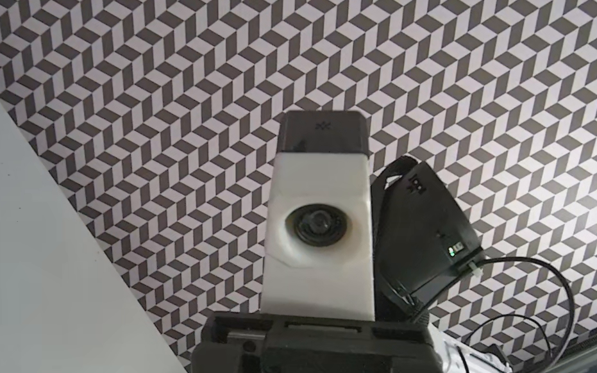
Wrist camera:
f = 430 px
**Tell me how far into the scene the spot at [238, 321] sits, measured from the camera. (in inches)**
6.9 inches.

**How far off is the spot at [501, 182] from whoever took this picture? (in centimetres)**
74.3 centimetres.

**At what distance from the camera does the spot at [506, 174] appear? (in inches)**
29.2 inches.

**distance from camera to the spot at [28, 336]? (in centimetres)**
45.0 centimetres.

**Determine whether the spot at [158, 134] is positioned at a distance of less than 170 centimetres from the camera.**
Yes.

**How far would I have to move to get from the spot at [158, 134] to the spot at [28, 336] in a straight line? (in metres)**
0.370 metres.

